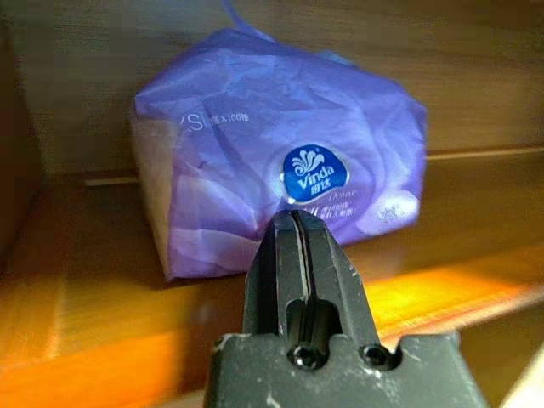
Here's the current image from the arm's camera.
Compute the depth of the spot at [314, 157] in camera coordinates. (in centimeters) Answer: 12.4cm
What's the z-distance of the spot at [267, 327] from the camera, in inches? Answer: 2.6in
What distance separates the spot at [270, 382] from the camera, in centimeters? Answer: 5.4cm
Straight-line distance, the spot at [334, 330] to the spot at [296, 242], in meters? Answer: 0.025m
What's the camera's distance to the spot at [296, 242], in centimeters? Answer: 8.6cm
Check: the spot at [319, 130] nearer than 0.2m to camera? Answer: yes
